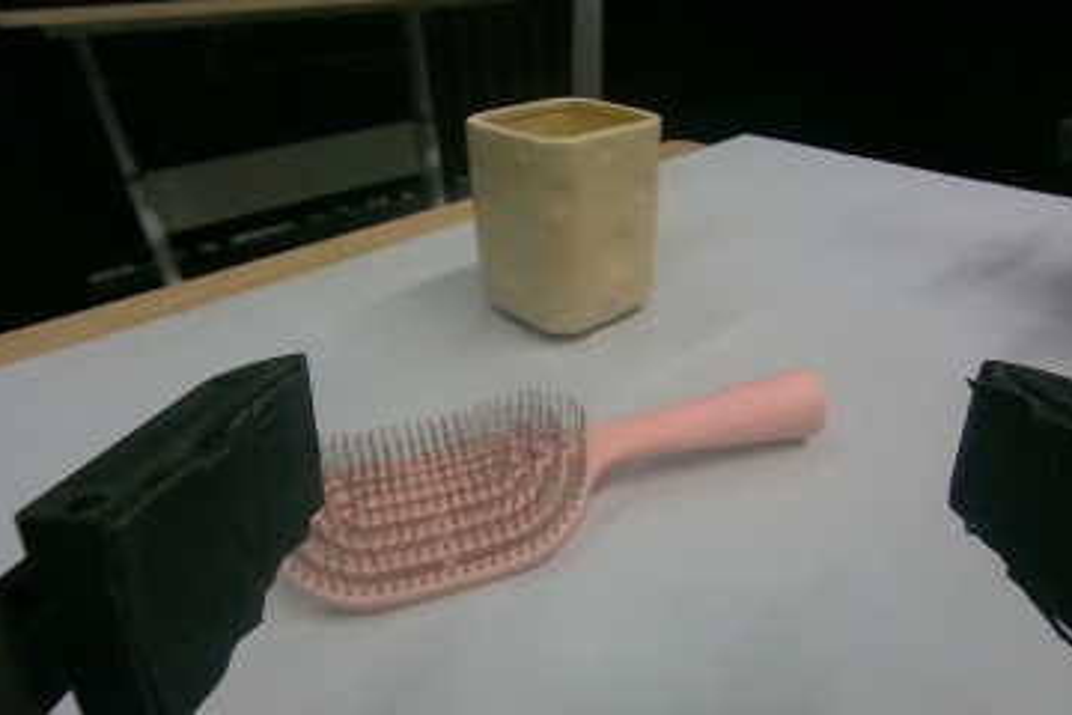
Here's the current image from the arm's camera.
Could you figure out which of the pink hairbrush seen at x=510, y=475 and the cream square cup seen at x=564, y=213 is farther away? The cream square cup
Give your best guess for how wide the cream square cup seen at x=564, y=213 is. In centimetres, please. 10.0 centimetres
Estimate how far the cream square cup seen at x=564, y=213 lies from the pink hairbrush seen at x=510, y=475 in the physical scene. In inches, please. 5.3 inches
